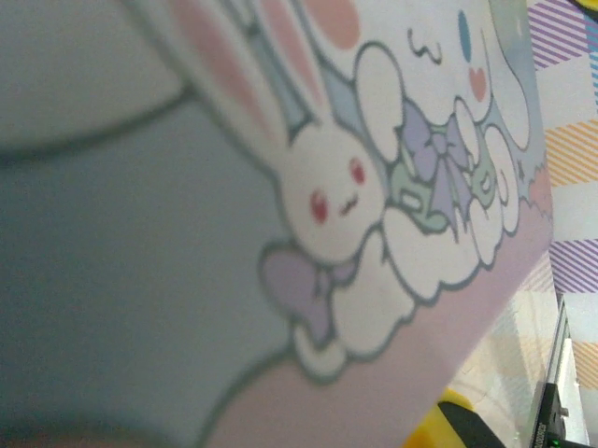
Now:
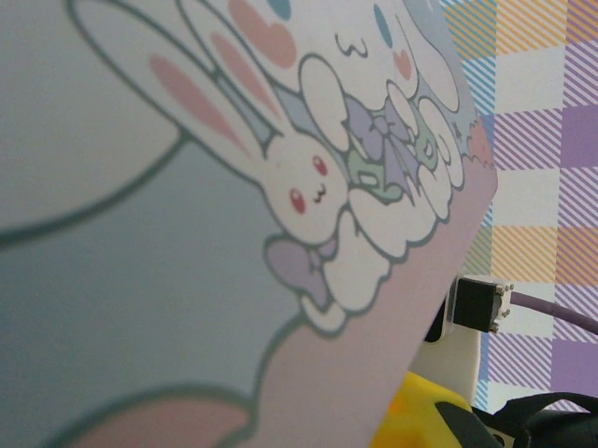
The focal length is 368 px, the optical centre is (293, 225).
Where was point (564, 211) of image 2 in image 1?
out of view
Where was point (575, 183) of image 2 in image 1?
out of view
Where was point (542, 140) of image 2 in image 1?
out of view
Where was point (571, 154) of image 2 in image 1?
out of view
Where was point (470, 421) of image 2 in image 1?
on the gripper
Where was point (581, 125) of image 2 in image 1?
out of view
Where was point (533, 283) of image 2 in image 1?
out of view
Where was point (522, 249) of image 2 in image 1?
out of view
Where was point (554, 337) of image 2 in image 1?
out of view
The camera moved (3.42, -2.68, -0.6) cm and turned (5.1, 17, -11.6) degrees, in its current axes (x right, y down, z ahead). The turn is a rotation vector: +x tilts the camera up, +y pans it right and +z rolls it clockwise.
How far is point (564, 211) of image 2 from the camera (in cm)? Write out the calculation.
Same point in image 1: out of view, so can't triangulate
Estimated depth ≈ 54.2 cm
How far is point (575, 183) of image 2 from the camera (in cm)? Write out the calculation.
Same point in image 1: out of view, so can't triangulate
Estimated depth ≈ 53.3 cm
